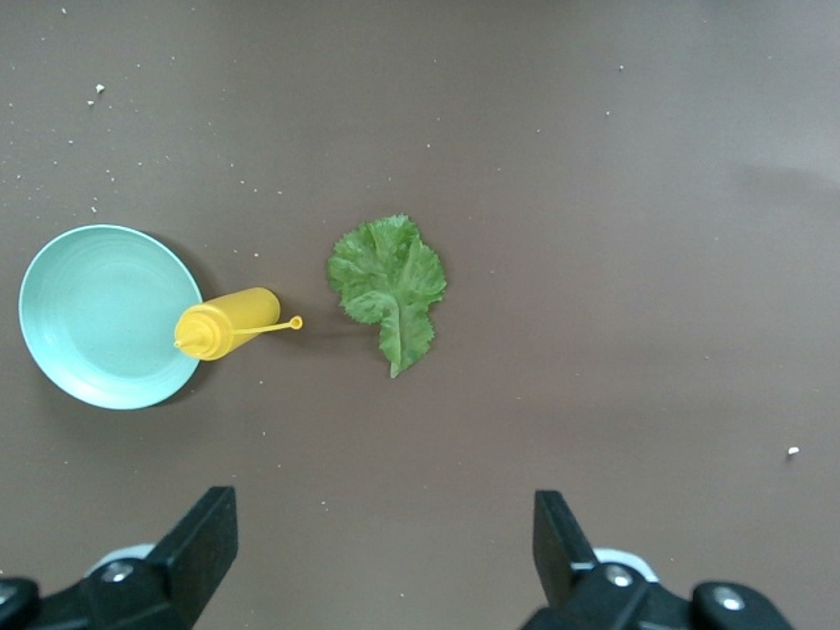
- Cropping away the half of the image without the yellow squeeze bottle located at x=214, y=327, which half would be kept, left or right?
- left
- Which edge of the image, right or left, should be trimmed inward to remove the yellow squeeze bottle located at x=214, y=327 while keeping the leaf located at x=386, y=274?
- left
